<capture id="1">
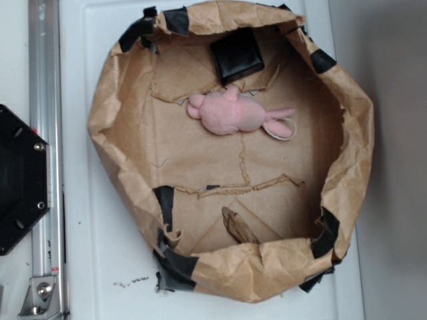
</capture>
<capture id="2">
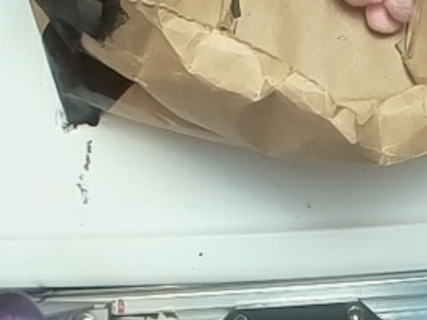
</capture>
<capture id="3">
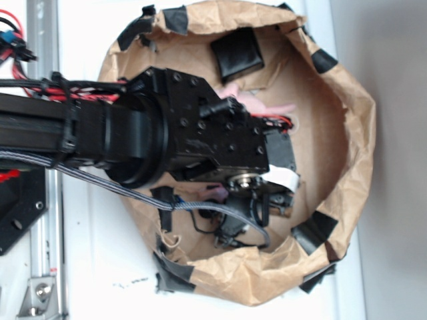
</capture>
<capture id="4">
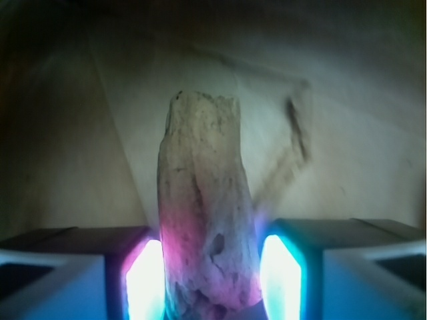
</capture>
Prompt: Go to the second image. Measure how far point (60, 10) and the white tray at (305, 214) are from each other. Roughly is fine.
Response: ~7 inches

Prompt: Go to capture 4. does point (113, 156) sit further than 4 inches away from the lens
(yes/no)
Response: no

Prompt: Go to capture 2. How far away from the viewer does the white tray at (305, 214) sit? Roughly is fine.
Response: ~11 inches

